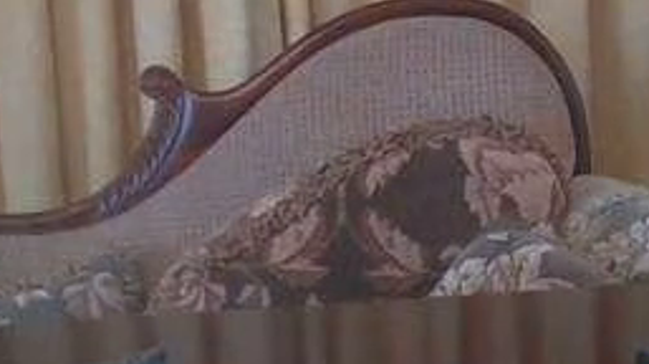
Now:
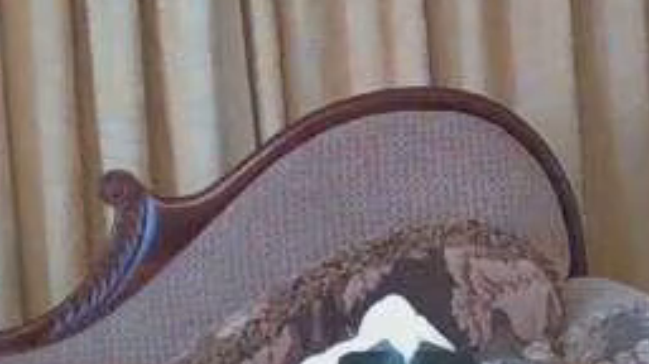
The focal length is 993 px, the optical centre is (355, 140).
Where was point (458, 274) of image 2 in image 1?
[471, 163]
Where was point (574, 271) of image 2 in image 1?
[579, 168]
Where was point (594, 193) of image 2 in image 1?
[602, 102]
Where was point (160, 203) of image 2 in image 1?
[196, 97]
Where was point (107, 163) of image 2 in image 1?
[145, 59]
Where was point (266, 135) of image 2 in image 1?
[294, 36]
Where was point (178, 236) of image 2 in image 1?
[212, 127]
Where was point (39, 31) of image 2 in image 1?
out of view
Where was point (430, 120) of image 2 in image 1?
[448, 25]
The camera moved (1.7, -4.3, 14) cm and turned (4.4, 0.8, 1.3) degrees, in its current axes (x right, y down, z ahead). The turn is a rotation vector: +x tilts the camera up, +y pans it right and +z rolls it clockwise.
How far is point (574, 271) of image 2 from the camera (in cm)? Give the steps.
Same point in image 1: (579, 168)
Lens distortion: small
Without the rotation = (579, 168) rotated by (-4.4, -0.8, -1.3) degrees = (567, 239)
Parallax in y = 239 - 271 = -32 px
Pixels from centre = 239 - 140 = 99 px
Depth = (focal length * move down - pixels from centre * move ahead) / parallax = (993 * (-4.3) - 99 * 14) / (-32) = (-4269.9 - 1386) / (-32) = -5655.9 / (-32) = 176.7 cm
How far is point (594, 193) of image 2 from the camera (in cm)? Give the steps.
Same point in image 1: (602, 102)
Lens distortion: small
Without the rotation = (602, 102) rotated by (-4.4, -0.8, -1.3) degrees = (587, 173)
Parallax in y = 173 - 193 = -20 px
Pixels from centre = 173 - 140 = 33 px
Depth = (focal length * move down - pixels from centre * move ahead) / parallax = (993 * (-4.3) - 33 * 14) / (-20) = (-4269.9 - 462) / (-20) = -4731.9 / (-20) = 236.6 cm
